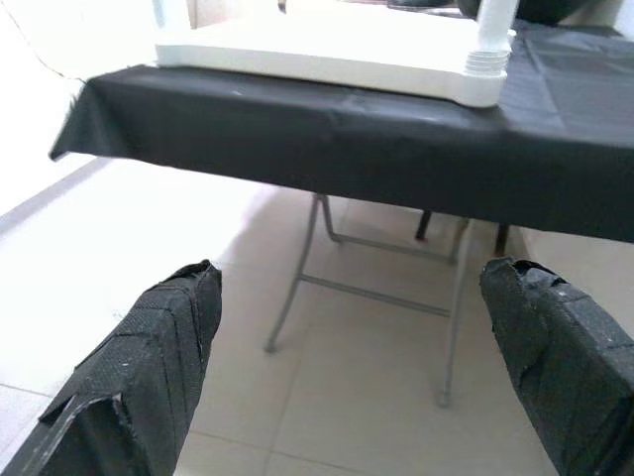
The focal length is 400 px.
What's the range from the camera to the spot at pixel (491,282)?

Somewhere near 97 mm.

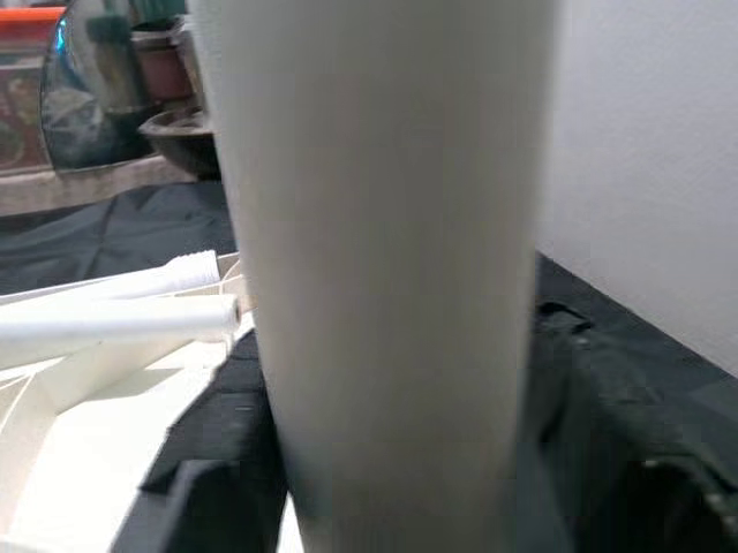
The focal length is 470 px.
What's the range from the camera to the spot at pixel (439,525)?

Somewhere near 66 mm.

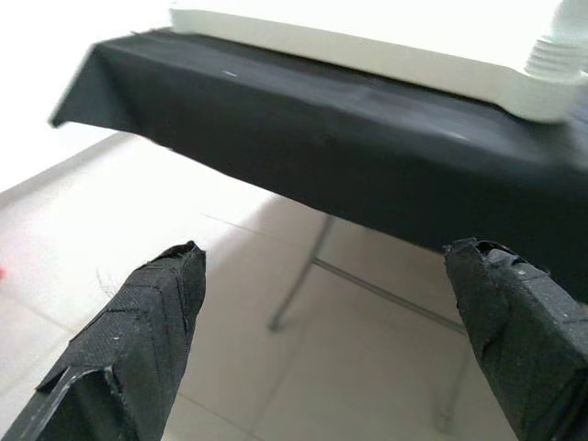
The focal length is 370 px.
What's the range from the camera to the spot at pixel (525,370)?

Somewhere near 70 mm.

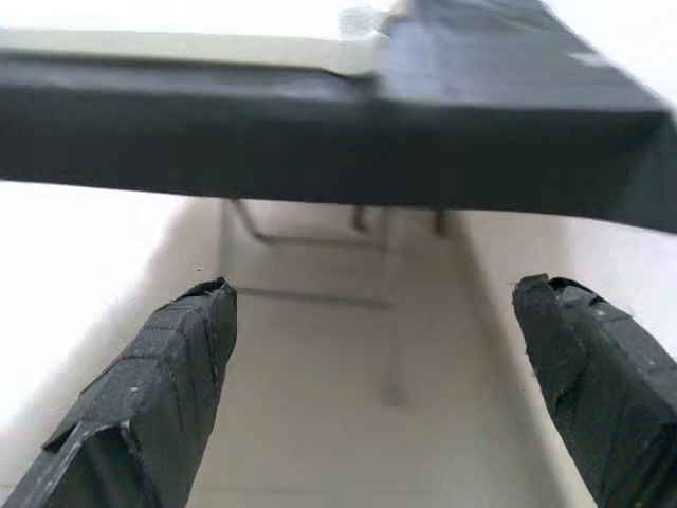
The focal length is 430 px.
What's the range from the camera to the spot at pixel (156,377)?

Somewhere near 68 mm.

